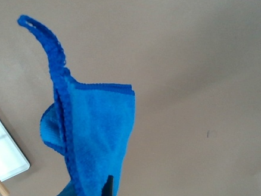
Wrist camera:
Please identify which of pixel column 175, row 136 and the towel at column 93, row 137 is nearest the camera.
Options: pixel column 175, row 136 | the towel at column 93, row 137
the towel at column 93, row 137

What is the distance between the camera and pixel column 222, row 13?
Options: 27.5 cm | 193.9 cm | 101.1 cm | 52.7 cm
52.7 cm

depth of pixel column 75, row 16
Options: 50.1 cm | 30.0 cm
50.1 cm

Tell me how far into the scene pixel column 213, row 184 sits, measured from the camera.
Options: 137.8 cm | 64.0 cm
64.0 cm

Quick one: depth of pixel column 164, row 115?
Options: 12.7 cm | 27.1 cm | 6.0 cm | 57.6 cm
57.6 cm

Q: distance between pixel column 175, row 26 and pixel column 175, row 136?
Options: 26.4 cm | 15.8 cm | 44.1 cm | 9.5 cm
26.4 cm

